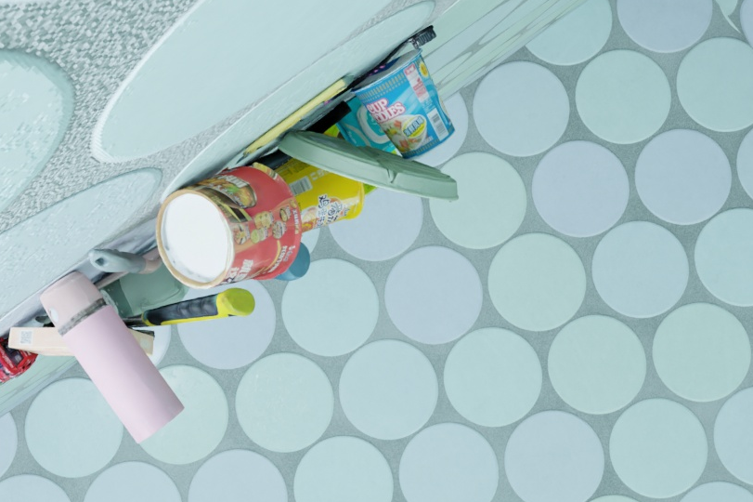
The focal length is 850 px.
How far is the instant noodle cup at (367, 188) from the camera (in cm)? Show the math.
Edges: (333, 124), (375, 188)
Physical size across the line of sight ~ 11.5 cm
Size in pixels = sqrt((375 - 333)**2 + (188 - 124)**2) = 77 px
Distance from the camera = focal length * physical size / size in pixels = 850 * 11.5 / 77 = 126.9 cm
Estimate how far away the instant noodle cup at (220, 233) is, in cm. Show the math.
Edges: (156, 228), (302, 228)
Physical size across the line of sight ~ 15.9 cm
Size in pixels = 302 - 156 = 146 px
Distance from the camera = focal length * physical size / size in pixels = 850 * 15.9 / 146 = 92.6 cm
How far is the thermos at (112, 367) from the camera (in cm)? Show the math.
Edges: (56, 281), (160, 429)
Physical size across the line of sight ~ 20.4 cm
Size in pixels = sqrt((160 - 56)**2 + (429 - 281)**2) = 181 px
Distance from the camera = focal length * physical size / size in pixels = 850 * 20.4 / 181 = 95.8 cm
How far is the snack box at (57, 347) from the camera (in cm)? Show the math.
Edges: (8, 341), (153, 341)
Physical size across the line of sight ~ 17.9 cm
Size in pixels = 153 - 8 = 145 px
Distance from the camera = focal length * physical size / size in pixels = 850 * 17.9 / 145 = 104.9 cm
